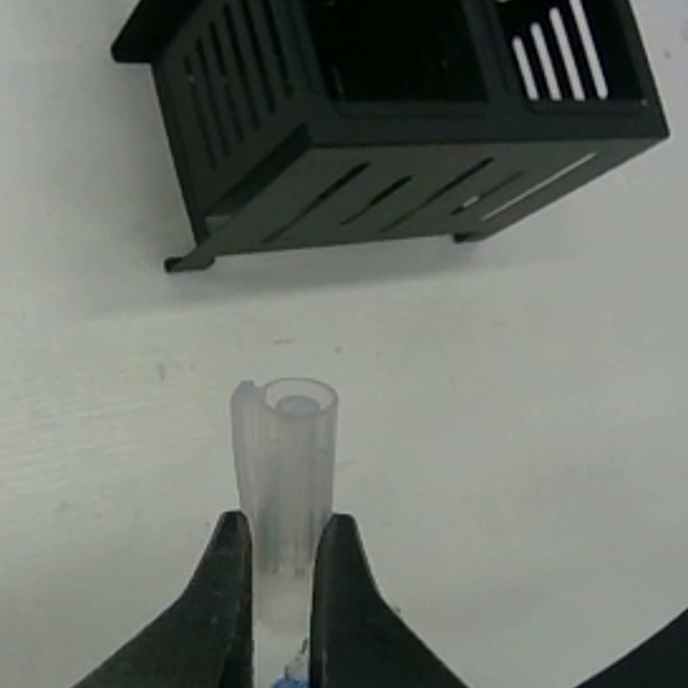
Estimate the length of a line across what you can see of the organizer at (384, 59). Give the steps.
Physical size ≈ 21.2 cm
Edges: (154, 70), (632, 21)
Apparent size = √((632 − 154)² + (70 − 21)²) = 481 px
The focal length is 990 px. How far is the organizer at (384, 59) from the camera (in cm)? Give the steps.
Depth = focal length × physical size ÷ apparent size = 990 × 21.2 ÷ 481 = 43.6 cm
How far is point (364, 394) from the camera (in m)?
0.474
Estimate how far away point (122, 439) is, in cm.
40.6
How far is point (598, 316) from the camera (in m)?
0.572
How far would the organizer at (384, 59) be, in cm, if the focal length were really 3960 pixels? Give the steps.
Depth = focal length × physical size ÷ apparent size = 3960 × 21.2 ÷ 481 = 174.5 cm
